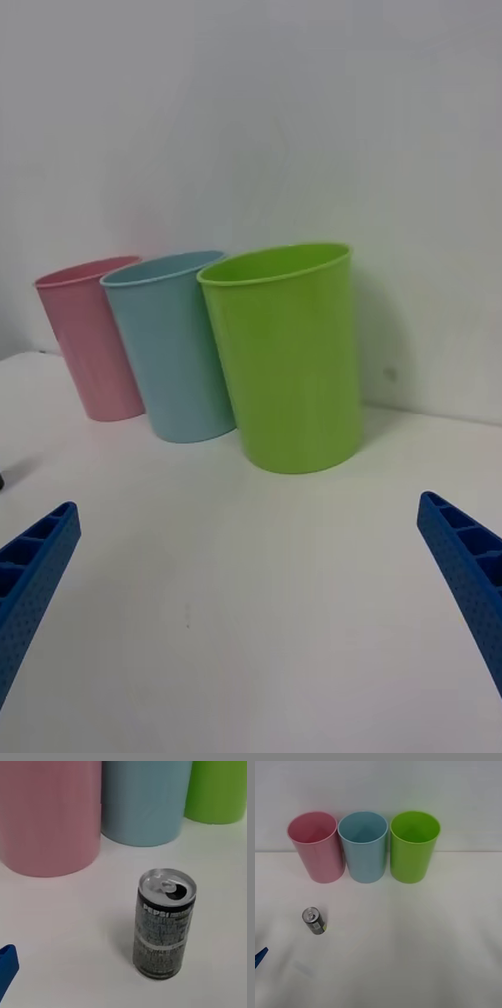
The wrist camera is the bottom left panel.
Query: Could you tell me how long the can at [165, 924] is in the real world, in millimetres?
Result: 112 millimetres
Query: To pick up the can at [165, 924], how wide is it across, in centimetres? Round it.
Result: 5 centimetres
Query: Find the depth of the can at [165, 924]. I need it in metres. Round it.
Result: 0.29 metres
